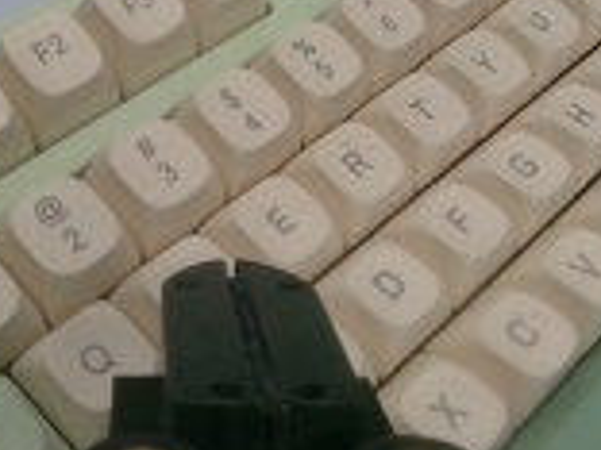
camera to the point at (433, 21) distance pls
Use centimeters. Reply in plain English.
The range from the camera to the point at (433, 21) is 17.2 cm.
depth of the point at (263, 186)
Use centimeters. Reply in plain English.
The estimated depth of the point at (263, 186) from the camera is 13.8 cm.
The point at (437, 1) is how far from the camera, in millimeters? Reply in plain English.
The point at (437, 1) appears at a camera distance of 171 mm.
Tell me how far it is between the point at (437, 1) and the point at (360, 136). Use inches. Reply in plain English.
The distance from the point at (437, 1) to the point at (360, 136) is 1.5 in.
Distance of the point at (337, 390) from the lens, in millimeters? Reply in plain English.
The camera is separated from the point at (337, 390) by 79 mm.
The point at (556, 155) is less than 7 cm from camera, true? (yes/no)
No.
